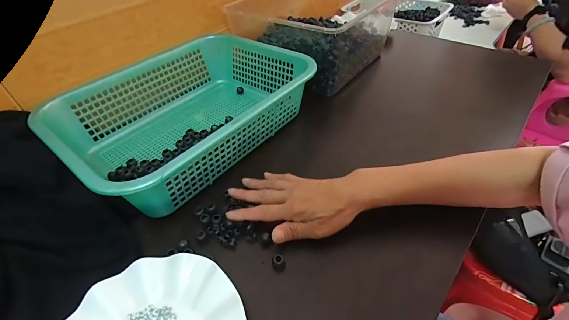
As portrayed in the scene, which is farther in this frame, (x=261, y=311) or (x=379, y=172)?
(x=379, y=172)

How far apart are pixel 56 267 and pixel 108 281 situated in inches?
2.09

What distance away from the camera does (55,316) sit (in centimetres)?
28.5

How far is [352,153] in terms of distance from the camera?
0.606 m

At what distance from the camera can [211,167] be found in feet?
1.350

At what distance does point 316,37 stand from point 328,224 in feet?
1.201

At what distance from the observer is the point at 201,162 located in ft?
1.253

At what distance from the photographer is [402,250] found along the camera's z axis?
0.351 metres

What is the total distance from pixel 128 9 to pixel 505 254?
93.2 cm

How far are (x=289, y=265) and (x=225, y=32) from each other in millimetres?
550

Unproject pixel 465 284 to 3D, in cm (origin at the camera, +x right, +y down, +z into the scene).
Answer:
(40.5, 27.9, 64.6)

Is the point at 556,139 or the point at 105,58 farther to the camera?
the point at 556,139

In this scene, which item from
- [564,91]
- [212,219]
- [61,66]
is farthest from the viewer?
[564,91]

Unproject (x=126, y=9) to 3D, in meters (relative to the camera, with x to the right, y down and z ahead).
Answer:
(-0.273, -0.261, 0.500)

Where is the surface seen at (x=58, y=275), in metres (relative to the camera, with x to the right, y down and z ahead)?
(-0.236, 0.121, 0.301)

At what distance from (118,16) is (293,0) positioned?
0.495m

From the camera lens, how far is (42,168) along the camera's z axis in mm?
335

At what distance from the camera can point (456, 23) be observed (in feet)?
3.575

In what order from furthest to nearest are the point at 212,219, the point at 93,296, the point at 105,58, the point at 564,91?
the point at 564,91 > the point at 105,58 > the point at 212,219 > the point at 93,296

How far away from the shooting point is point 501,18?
1087 mm

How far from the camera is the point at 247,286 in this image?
33.2 cm

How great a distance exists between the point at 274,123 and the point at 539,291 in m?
0.697

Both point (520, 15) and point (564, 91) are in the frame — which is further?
point (520, 15)
